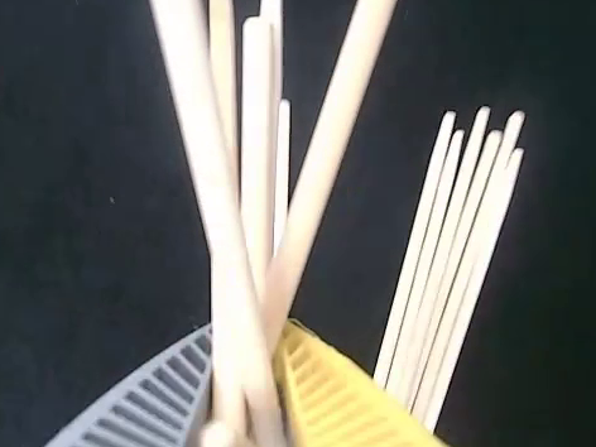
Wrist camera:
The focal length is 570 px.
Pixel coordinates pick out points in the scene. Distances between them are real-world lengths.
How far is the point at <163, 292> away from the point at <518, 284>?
14.9 centimetres
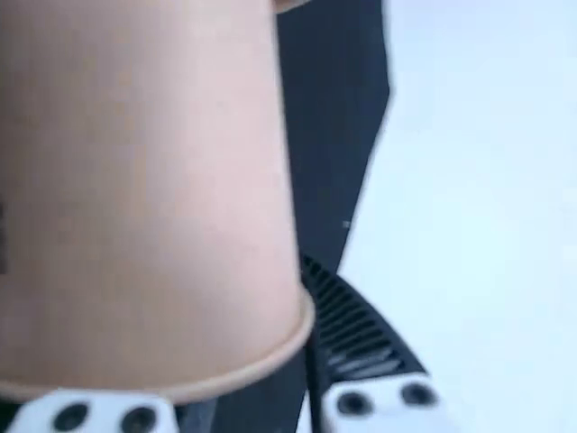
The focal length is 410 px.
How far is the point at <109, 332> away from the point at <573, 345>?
41.8 centimetres
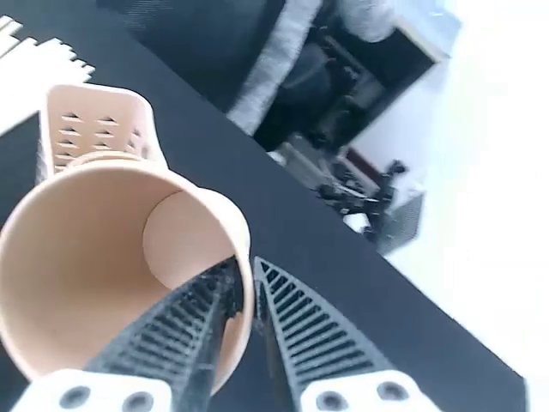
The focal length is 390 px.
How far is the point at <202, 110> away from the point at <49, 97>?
28.8 centimetres
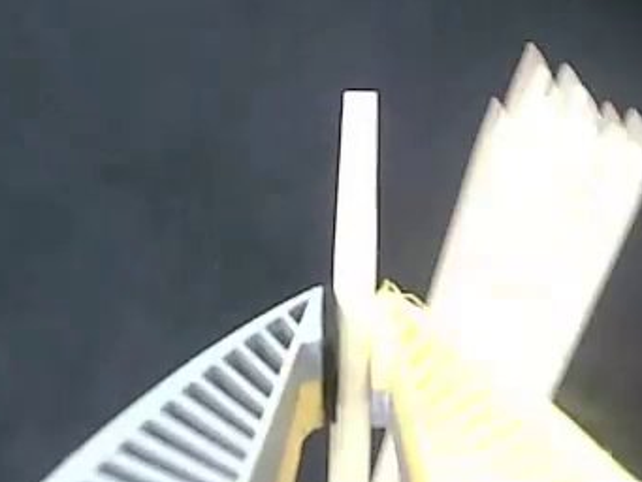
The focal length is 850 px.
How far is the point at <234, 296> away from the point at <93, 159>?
8.6 centimetres
